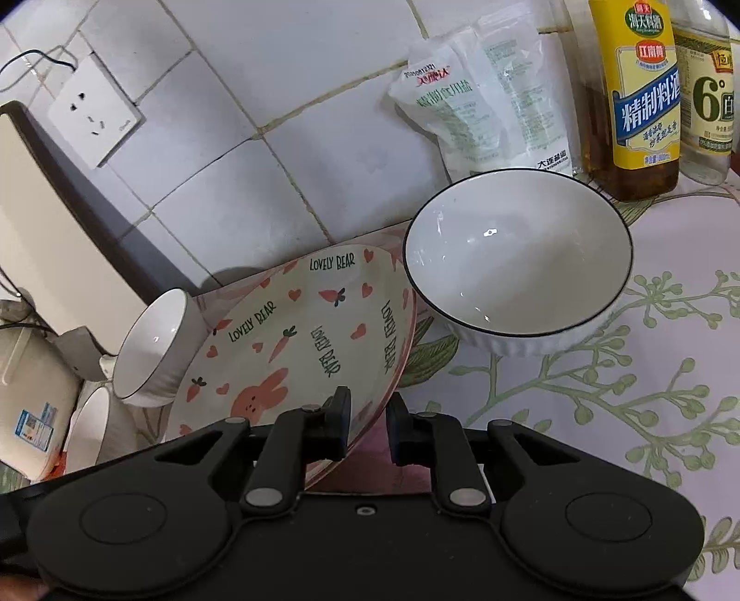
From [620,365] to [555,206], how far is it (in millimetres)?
93

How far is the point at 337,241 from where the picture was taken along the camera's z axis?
0.32m

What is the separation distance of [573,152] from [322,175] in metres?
0.21

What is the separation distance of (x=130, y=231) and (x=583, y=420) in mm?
424

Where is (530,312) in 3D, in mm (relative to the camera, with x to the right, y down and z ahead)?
(93, -3, 176)

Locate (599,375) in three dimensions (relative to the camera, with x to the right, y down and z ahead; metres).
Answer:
(0.118, 0.028, 0.140)

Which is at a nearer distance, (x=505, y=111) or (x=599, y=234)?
(x=599, y=234)

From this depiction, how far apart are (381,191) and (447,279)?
5.08 inches

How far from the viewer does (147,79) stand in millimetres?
191

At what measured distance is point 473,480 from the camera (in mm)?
62

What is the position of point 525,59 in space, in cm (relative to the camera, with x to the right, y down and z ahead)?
(11.1, -17.6, 16.4)

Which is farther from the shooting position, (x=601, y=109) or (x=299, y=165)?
(x=299, y=165)

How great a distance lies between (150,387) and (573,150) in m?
0.39

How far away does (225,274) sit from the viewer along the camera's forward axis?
0.36 m

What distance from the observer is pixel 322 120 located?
23.4 centimetres

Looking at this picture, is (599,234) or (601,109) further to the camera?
(601,109)

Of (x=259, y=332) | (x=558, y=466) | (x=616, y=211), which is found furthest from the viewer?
(x=259, y=332)

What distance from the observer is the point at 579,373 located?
0.15m

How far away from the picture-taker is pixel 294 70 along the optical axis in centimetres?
20.3

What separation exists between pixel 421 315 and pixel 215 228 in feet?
0.74

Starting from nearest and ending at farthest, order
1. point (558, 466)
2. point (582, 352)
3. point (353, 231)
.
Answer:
point (558, 466) < point (582, 352) < point (353, 231)

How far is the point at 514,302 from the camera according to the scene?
0.602 feet

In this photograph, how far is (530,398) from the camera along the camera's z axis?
15.3 centimetres
